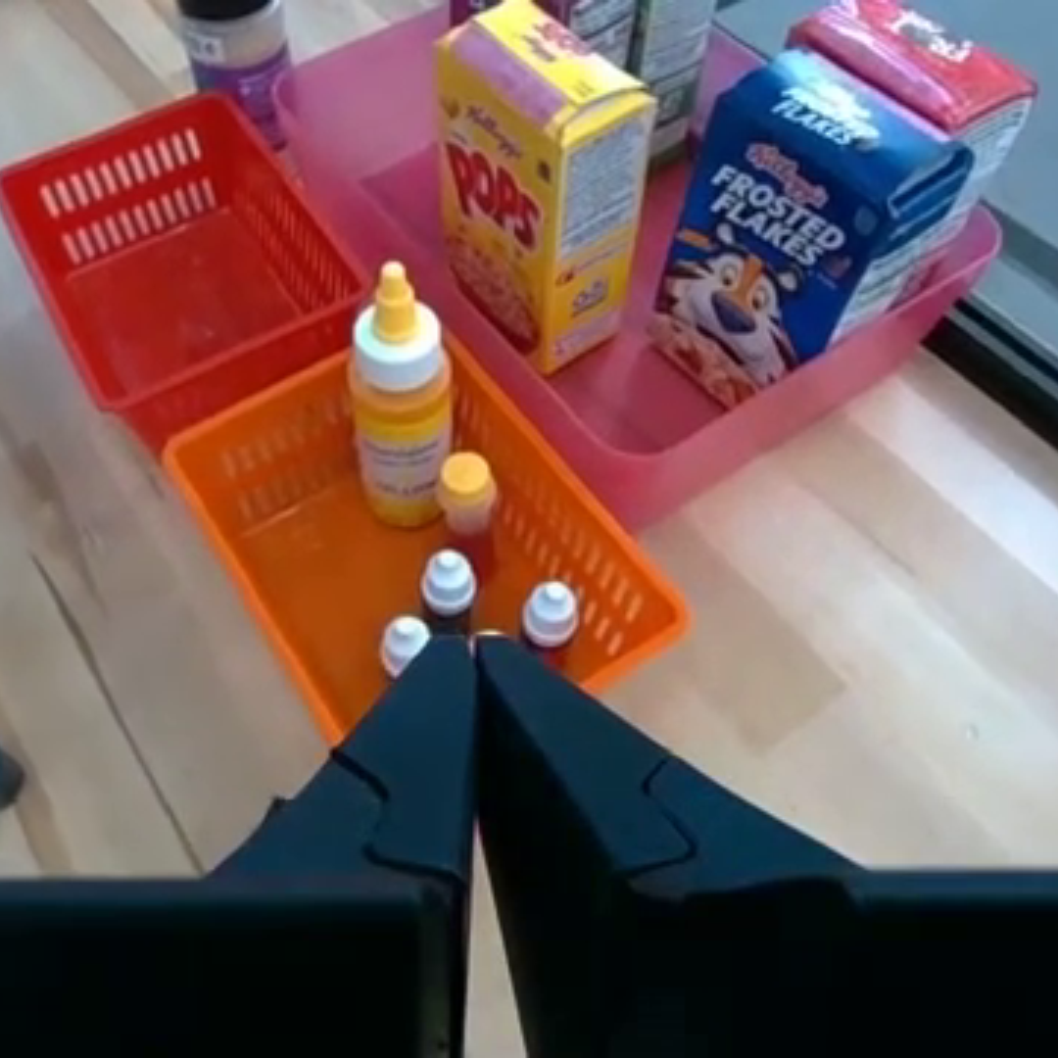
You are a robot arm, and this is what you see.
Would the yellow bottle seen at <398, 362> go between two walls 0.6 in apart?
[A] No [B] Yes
[A] No
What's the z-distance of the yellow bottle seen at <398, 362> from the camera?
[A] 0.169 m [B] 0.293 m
[B] 0.293 m
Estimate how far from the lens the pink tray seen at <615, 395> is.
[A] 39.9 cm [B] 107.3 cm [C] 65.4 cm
[A] 39.9 cm
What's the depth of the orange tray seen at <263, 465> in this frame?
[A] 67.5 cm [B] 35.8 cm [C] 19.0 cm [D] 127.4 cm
[B] 35.8 cm
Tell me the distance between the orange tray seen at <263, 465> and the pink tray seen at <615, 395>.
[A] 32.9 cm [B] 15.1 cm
[B] 15.1 cm
